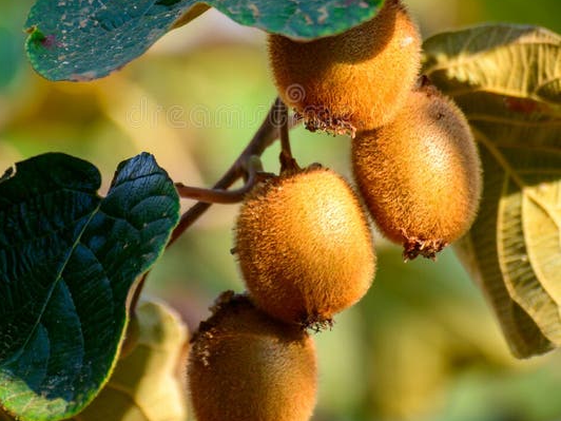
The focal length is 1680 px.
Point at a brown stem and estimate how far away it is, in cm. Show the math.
Location: (236, 167)
Opposite edges: (169, 246), (283, 104)
Span in the image = √((283 - 169)² + (246 - 104)²) = 182 px
True span ≈ 7.0 cm
Distance from the camera = focal length · true span / span in the image = 1680 · 7.0 / 182 = 64.6 cm
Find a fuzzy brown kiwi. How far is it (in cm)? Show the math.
Location: (420, 174)
Opposite edges: (420, 85), (422, 254)
Span in the image = √((422 - 420)² + (254 - 85)²) = 169 px
True span ≈ 6.1 cm
Distance from the camera = focal length · true span / span in the image = 1680 · 6.1 / 169 = 60.6 cm
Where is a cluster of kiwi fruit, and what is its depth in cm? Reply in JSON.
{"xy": [330, 223], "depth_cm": 59.9}
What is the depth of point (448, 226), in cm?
61.1
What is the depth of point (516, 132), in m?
0.687
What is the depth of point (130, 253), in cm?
58.9
